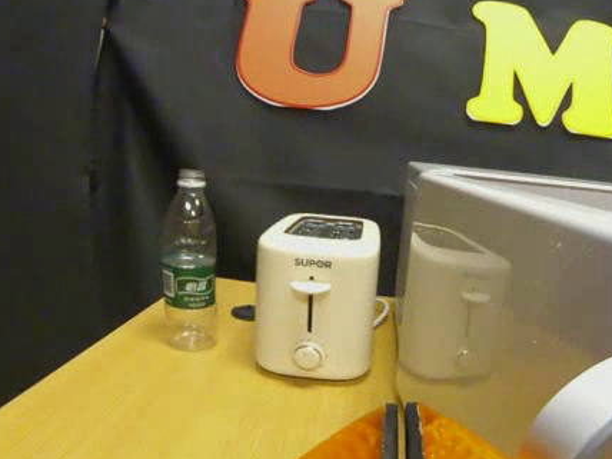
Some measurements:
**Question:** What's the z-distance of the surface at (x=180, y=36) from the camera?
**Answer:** Approximately 0.76 metres.

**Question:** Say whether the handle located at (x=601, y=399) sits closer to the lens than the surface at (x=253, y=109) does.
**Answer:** Yes.

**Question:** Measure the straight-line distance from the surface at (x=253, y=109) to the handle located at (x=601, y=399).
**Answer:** Approximately 0.77 metres.

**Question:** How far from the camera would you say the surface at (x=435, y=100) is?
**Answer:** Approximately 0.77 metres.

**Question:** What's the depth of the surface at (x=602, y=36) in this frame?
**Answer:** Approximately 0.71 metres.

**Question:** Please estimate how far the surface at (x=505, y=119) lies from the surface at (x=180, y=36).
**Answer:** Approximately 0.64 metres.

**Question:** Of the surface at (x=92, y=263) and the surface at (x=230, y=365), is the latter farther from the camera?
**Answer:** No.

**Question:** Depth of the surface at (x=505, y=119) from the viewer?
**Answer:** Approximately 0.76 metres.

